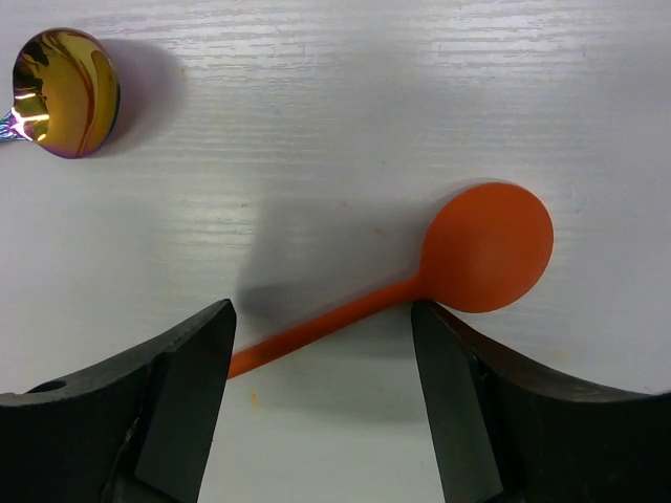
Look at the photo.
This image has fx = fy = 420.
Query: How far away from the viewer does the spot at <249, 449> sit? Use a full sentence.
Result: Measured from the camera, the spot at <249, 449> is 183 mm away.
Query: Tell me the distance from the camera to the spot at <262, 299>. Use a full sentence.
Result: In this image, the depth of the spot at <262, 299> is roughly 154 mm.
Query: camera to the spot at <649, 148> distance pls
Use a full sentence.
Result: As far as I can tell, the spot at <649, 148> is 123 mm from the camera.
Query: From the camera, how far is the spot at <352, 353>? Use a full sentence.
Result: The estimated depth of the spot at <352, 353> from the camera is 160 mm.
